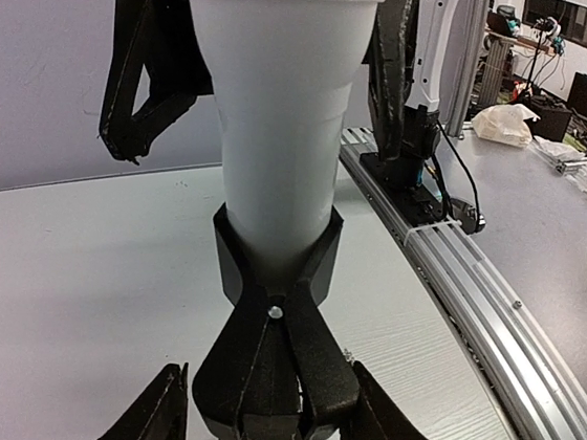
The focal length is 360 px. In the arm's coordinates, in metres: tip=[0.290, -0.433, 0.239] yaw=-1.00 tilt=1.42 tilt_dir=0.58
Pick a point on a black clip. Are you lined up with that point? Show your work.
Black clip: at (246, 369)
Spot straight below the gripper: (262, 381)
Error right in the image ≈ -0.004 m
Error up in the image ≈ -0.003 m
Image right, in the arm's axes = (cos(yaw), sin(yaw)) = (cos(-1.00), sin(-1.00)) = (0.540, -0.841)
Image up, in the arm's axes = (-sin(yaw), cos(yaw)) = (0.841, 0.540)
Move = error right × image right + error up × image up = -0.004 × (0.540, -0.841) + (-0.003) × (0.841, 0.540) = (-0.005, 0.002) m
Goal = tip + move = (0.290, -0.433) + (-0.005, 0.002) = (0.285, -0.431) m
Length of the move = √((-0.005)² + 0.002²) = 0.005 m
Lined up (within 0.02 m)? 0.005 < 0.02, so yes
